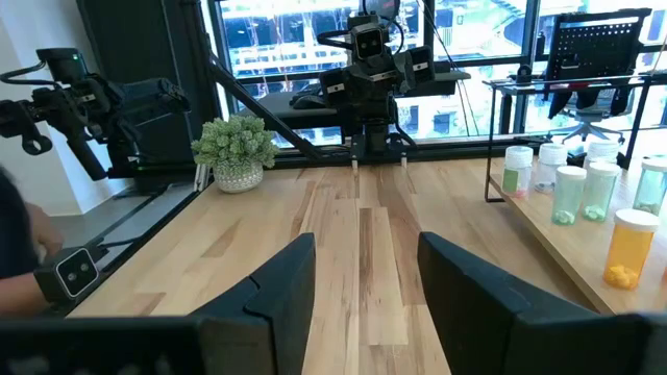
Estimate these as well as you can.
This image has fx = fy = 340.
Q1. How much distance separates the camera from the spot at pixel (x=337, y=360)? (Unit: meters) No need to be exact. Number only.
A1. 0.29

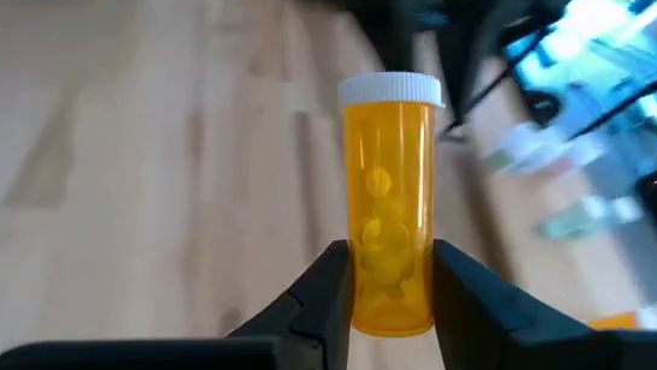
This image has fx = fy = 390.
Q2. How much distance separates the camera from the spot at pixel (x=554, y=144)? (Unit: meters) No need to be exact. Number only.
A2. 0.40

